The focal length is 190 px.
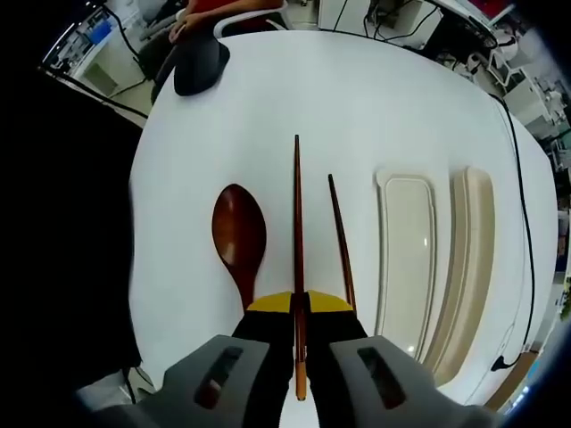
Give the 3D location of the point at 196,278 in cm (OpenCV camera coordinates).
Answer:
(-8.0, 5.7, 13.0)

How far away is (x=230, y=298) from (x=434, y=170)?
209 millimetres

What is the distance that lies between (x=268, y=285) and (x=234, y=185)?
7.6 cm

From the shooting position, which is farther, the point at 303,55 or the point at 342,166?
the point at 303,55

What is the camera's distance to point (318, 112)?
5.87 inches

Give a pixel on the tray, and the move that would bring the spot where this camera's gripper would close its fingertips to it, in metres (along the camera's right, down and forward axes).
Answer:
[406,259], offset (0.077, -0.015, 0.001)

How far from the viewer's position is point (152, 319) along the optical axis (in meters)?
0.123

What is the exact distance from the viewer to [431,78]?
15.9cm

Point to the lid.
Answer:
[473,259]

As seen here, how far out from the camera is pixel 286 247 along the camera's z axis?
13.3cm

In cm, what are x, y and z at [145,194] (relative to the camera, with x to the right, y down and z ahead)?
(-14.6, -1.3, 14.2)

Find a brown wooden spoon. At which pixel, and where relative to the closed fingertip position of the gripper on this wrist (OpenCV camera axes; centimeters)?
(239, 236), offset (-4.8, -3.6, -0.7)

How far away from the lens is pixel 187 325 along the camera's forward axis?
0.405ft

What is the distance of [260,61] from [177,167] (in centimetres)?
14.5

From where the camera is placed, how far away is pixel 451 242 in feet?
0.422

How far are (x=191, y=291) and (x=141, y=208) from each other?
95mm

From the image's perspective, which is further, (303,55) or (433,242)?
(303,55)

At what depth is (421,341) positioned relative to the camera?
0.115 meters

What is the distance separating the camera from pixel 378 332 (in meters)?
0.120
